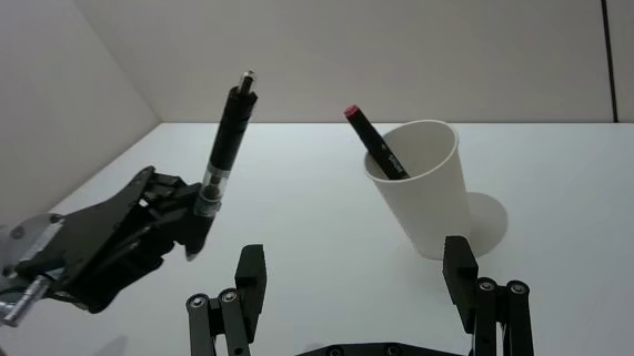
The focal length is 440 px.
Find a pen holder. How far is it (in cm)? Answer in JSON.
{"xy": [429, 205], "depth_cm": 37.6}
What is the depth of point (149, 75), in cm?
94.7
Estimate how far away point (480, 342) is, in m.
0.141
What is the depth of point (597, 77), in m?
0.460
